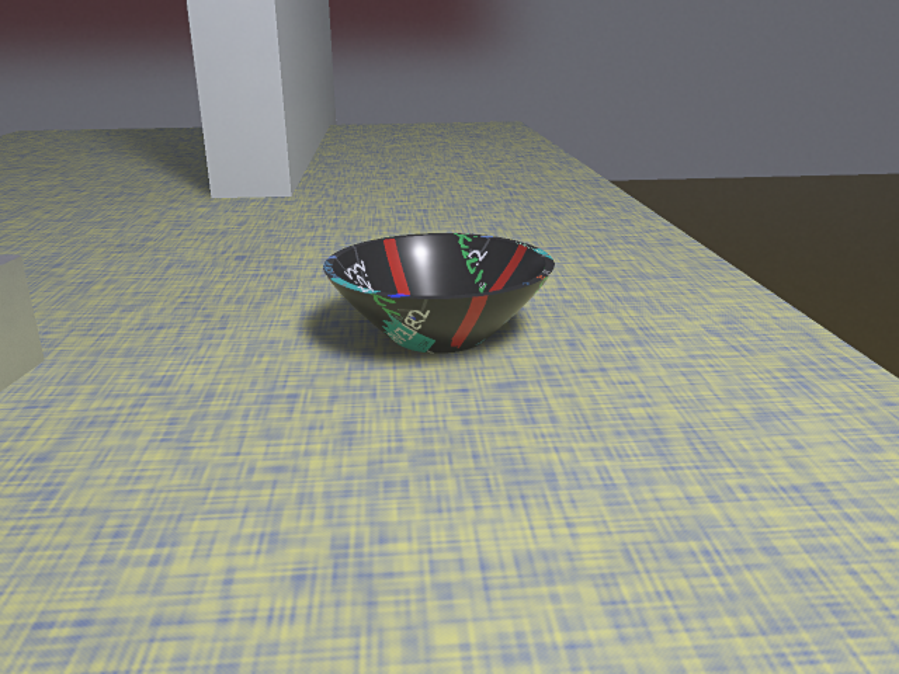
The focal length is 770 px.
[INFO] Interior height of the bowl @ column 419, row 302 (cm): 4.0 centimeters
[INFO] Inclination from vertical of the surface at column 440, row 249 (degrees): 34 deg
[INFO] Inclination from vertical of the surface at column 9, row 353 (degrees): 0 deg
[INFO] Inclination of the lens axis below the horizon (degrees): 22 deg
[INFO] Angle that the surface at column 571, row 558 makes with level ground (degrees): 0 deg
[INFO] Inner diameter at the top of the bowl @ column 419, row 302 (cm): 11.7 centimeters
